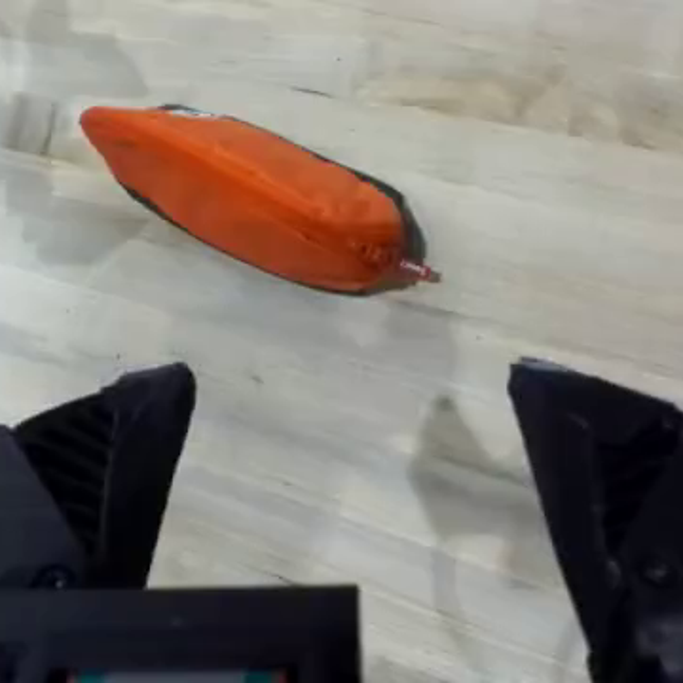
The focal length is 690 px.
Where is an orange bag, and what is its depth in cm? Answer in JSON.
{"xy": [308, 219], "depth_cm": 40.0}
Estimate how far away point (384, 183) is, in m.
0.480
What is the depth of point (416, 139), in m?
0.477
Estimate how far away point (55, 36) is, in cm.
56.9
